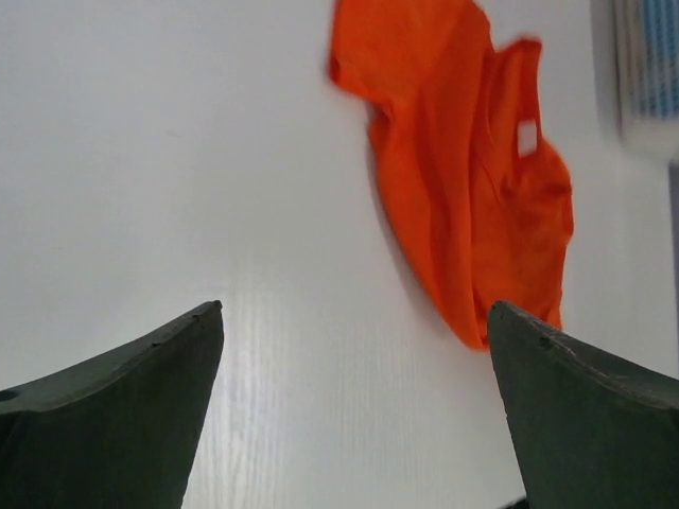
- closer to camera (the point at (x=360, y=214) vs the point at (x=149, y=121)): the point at (x=149, y=121)
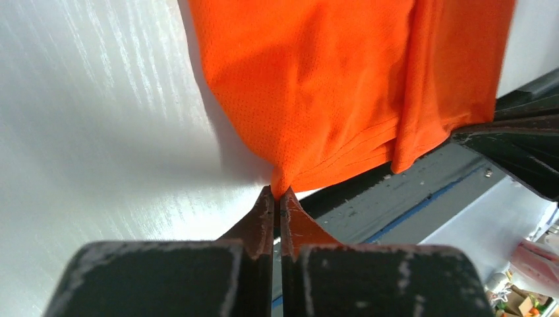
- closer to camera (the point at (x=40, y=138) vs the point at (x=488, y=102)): the point at (x=40, y=138)
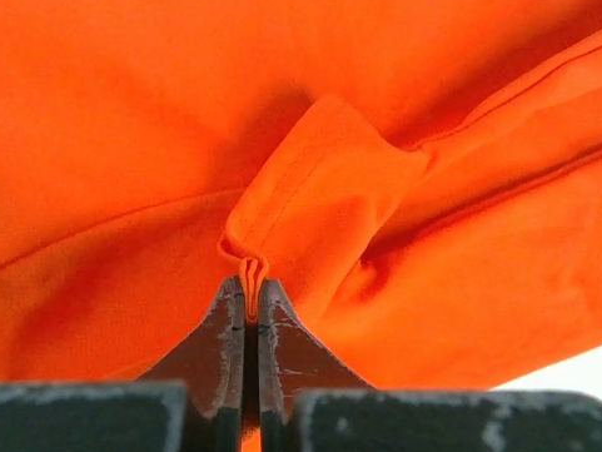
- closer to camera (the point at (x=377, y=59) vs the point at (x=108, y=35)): the point at (x=108, y=35)
